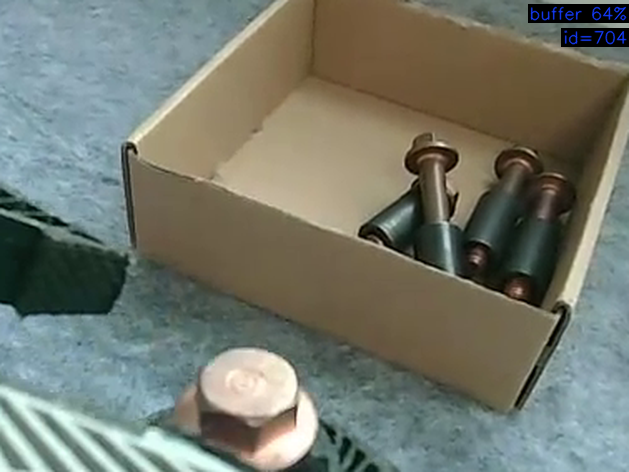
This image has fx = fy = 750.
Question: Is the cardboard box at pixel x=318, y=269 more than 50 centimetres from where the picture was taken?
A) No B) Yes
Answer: A

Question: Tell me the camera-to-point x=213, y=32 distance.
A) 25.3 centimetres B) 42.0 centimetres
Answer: B

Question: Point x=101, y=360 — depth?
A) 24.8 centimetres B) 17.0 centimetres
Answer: A

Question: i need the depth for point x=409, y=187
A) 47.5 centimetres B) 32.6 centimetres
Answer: B

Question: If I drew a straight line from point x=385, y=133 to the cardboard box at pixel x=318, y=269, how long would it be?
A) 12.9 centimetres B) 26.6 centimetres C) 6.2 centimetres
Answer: A

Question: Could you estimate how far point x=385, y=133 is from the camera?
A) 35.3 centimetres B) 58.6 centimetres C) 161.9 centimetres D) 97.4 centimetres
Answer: A

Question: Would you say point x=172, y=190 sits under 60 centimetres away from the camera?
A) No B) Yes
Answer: B

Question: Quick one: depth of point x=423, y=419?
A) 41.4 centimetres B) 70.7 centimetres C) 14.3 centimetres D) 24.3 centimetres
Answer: D

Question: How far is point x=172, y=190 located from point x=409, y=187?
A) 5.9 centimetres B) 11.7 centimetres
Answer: B

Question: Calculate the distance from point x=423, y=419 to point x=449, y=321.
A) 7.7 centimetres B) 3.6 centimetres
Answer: B

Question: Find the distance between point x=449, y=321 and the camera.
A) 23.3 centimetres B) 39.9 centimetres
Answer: A

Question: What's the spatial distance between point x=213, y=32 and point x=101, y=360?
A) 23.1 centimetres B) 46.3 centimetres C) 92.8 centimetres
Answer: A

